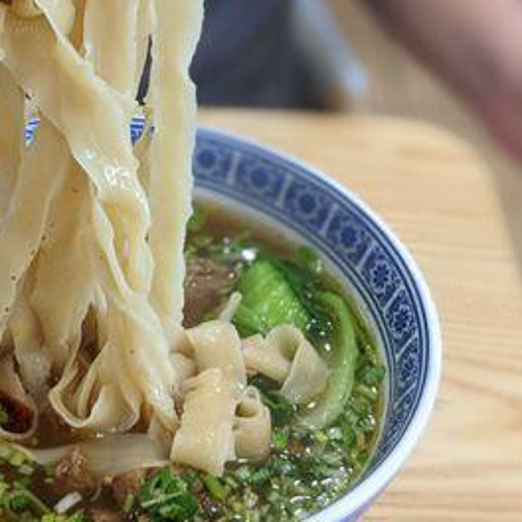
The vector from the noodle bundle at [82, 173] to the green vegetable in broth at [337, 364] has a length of 11 cm.
